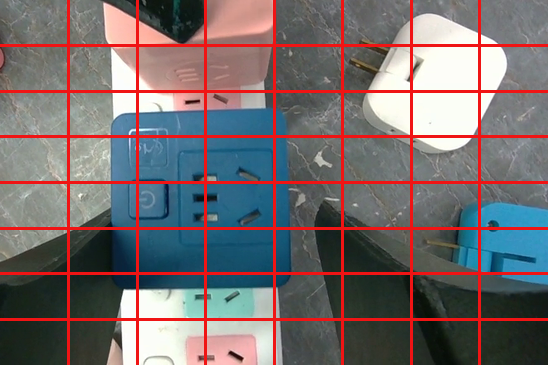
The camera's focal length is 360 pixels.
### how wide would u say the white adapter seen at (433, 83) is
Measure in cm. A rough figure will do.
It's about 6 cm across.

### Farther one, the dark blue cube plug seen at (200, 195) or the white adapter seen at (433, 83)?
The white adapter is further.

